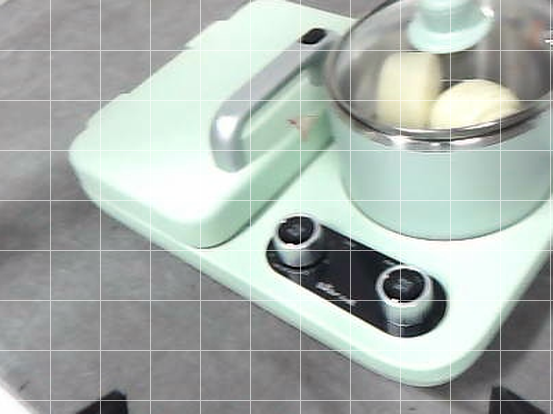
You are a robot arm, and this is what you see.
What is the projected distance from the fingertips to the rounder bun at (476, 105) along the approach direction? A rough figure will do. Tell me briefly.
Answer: 12 inches ahead.
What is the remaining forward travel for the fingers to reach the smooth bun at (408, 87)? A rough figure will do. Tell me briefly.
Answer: Approximately 13 inches.
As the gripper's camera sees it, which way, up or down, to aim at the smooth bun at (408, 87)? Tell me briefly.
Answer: Looks like up.
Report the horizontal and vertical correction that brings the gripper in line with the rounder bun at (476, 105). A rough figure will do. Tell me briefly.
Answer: You'd go 4 inches to the right and 1 inch up.
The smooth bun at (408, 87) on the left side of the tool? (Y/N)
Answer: N
